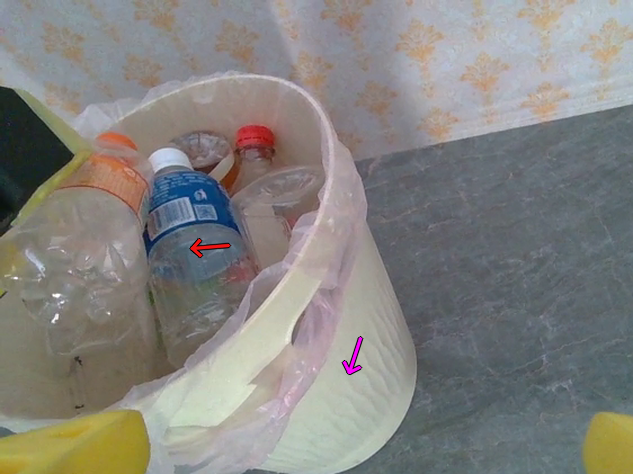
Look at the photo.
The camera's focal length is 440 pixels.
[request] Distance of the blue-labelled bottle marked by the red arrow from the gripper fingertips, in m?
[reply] 0.197 m
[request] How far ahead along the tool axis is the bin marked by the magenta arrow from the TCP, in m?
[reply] 0.169 m
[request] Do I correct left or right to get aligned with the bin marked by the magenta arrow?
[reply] left
